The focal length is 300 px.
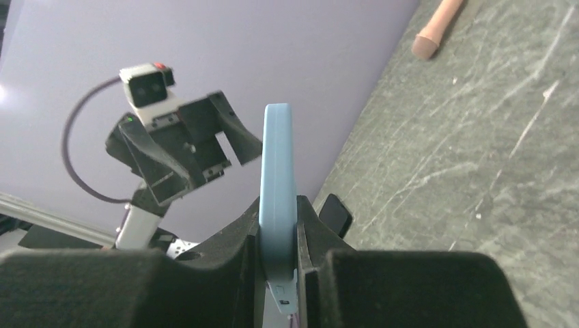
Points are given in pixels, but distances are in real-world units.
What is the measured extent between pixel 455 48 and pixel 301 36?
403 millimetres

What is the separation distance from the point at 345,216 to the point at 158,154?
1.422 feet

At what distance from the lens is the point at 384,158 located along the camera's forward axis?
61.4cm

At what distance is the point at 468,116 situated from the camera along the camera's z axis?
0.438 metres

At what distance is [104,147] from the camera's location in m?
0.795

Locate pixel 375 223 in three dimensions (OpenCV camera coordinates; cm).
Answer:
(14.8, 11.2, 54.0)

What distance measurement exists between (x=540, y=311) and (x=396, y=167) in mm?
324

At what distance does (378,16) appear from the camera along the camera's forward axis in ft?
2.673

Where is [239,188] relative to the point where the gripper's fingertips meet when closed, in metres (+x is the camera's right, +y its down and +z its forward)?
(-0.160, 0.059, 0.733)

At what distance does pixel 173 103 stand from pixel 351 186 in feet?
1.474

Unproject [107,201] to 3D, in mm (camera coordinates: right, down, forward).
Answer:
(-532, 111, 835)

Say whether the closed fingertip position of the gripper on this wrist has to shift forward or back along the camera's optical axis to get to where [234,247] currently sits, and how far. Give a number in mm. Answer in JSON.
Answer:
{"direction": "back", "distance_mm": 70}

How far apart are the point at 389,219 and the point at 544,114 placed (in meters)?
0.262

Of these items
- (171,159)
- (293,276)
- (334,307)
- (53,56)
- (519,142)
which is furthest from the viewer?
(53,56)

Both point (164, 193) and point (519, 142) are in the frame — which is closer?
point (164, 193)

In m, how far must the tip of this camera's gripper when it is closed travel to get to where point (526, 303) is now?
0.273

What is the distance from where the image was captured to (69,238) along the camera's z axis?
88.5 centimetres

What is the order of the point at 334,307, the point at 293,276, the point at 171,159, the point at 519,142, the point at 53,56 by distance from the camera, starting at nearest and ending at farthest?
the point at 334,307 → the point at 293,276 → the point at 171,159 → the point at 519,142 → the point at 53,56

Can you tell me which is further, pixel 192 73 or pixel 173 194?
pixel 192 73

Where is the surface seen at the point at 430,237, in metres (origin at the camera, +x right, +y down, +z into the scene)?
(0.187, 0.103, 0.407)

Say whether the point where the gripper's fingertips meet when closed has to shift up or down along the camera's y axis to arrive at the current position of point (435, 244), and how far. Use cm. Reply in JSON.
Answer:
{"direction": "down", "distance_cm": 9.2}

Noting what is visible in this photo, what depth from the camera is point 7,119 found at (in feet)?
2.459

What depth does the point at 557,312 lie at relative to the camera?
9.70 inches

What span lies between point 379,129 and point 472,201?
342 mm

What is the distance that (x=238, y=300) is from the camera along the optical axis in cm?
6.5

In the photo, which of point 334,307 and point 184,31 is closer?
point 334,307

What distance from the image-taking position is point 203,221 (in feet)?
2.924
